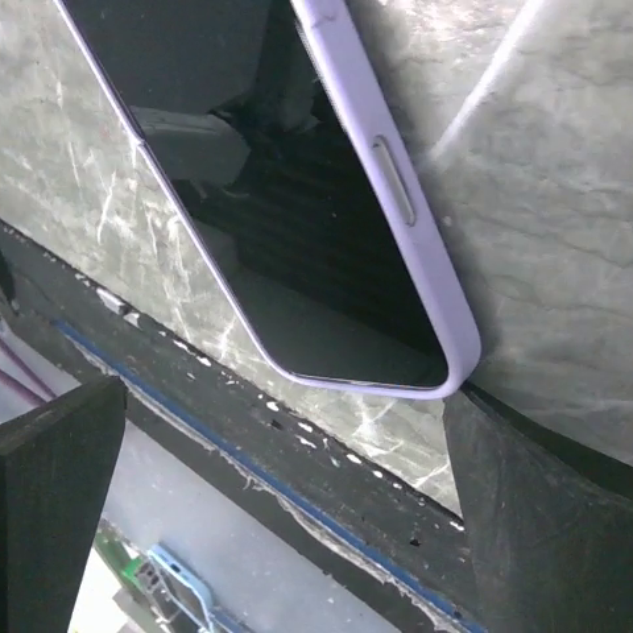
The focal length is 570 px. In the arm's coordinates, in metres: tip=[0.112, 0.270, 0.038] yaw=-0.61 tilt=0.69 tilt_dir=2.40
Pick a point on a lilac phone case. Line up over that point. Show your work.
Lilac phone case: at (330, 38)
Going straight down, the gripper lands at: (326, 344)
Offset right in the image ≈ -0.002 m
Offset up in the image ≈ 0.082 m
Image right, in the arm's axes = (cos(yaw), sin(yaw)) = (cos(-0.61), sin(-0.61)) = (0.820, -0.573)
Image up, in the arm's axes = (-sin(yaw), cos(yaw)) = (0.573, 0.820)
Move = offset right * image right + offset up * image up = -0.002 * (0.820, -0.573) + 0.082 * (0.573, 0.820) = (0.045, 0.068) m
New position = tip + move = (0.112, 0.270) + (0.045, 0.068) = (0.157, 0.338) m
Distance to move = sqrt(0.045^2 + 0.068^2) = 0.082 m
Lined up before moving (within 0.02 m)? 0.082 >= 0.02, so no
